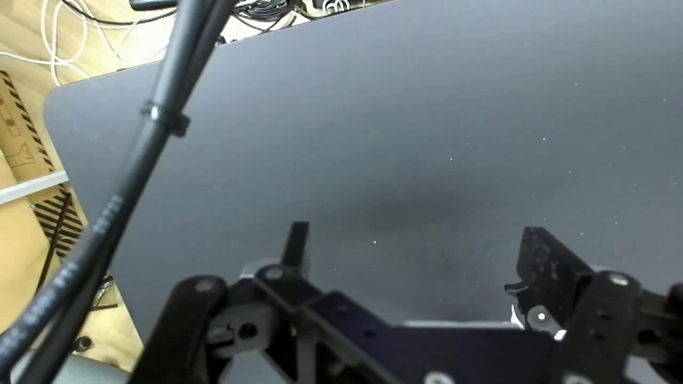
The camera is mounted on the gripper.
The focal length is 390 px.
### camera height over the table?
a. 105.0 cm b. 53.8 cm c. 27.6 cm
b

